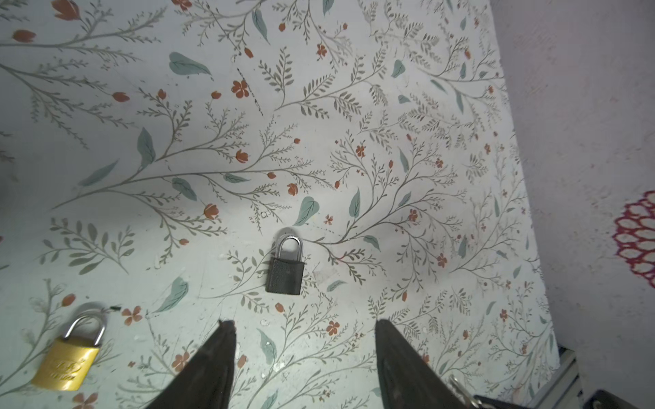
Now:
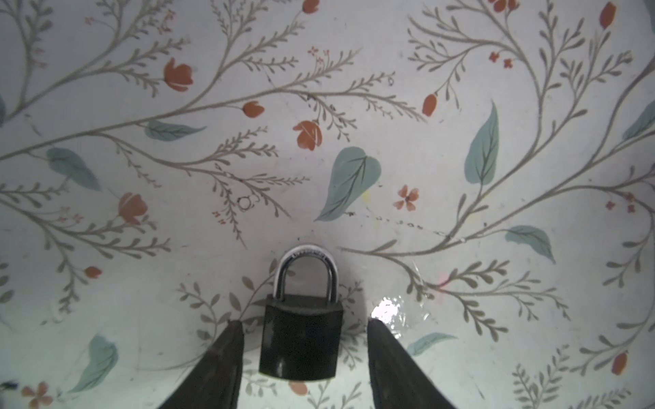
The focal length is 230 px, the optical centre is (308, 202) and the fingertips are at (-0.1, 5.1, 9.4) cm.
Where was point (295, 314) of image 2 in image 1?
[286, 261]
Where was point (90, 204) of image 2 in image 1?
[189, 207]
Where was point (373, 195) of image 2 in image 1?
[316, 217]
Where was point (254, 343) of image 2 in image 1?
[261, 283]
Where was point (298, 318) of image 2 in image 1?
[287, 264]
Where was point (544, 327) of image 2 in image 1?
[378, 279]
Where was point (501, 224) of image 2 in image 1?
[361, 234]
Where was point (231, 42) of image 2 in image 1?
[265, 148]
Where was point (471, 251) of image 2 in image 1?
[352, 244]
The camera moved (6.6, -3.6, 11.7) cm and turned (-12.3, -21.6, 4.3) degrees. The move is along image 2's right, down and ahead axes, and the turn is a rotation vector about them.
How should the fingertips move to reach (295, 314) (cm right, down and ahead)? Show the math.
Match in image 1: (286, 261)
Lens distortion: small
Corrected for the turn = (286, 261) rotated by (12.3, 21.6, -4.3) degrees = (377, 209)
Disparity in y = 209 - 314 = -105 px
Pixels from centre = 209 - 202 = 7 px
Depth = (focal length * move down - pixels from centre * move ahead) / disparity = (230 * (-3.6) - 7 * 11.7) / (-105) = (-828 - 81.9) / (-105) = -909.9 / (-105) = 8.7 cm
Right of the camera ≈ -0.5 cm
Down from the camera ≈ 4.0 cm
From the fingertips = (right, down, depth) - fingertips = (-0.5, 4.0, 8.7) - (-0.1, 5.1, 9.4) = (-0.4, -1.1, -0.7) cm
Is that point where the fingertips would close? maybe
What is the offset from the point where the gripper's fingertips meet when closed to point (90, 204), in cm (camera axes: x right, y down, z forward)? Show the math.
Match in image 1: (189, 207)
Lens distortion: small
Corrected for the turn = (189, 207) rotated by (12.3, 21.6, -4.3) degrees = (283, 164)
Disparity in x = 283 - 90 = 193 px
Pixels from centre = 283 - 308 = -25 px
Depth = (focal length * move right - pixels from centre * move ahead) / disparity = (230 * 6.6 - (-25) * 11.7) / 193 = (1518 - (-292.5)) / 193 = 1810.5 / 193 = 9.4 cm
Right of the camera = (x - centre x) * depth / focal length = (90 - 308) * 9.4 / 230 = -8.9 cm
Down from the camera = (y - centre y) * depth / focal length = (204 - 202) * 9.4 / 230 = 0.1 cm
From the fingertips = (right, down, depth) - fingertips = (-8.9, 0.1, 9.4) - (-0.1, 5.1, 9.4) = (-8.8, -5.0, 0.0) cm
Is that point where the fingertips would close? no
